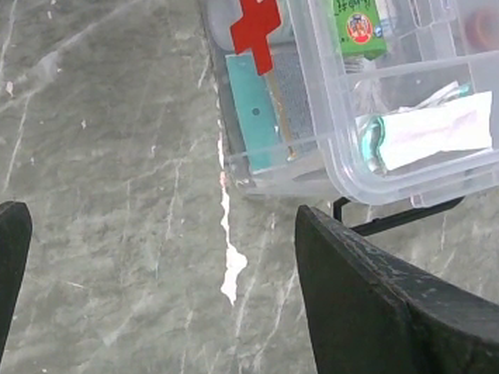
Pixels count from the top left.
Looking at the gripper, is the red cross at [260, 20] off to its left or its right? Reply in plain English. With respect to the fingers, the red cross at [260, 20] is located on the right.
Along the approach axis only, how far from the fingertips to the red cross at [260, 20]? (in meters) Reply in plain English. Projected onto the approach axis, the distance from the fingertips to the red cross at [260, 20] comes to 0.178 meters.
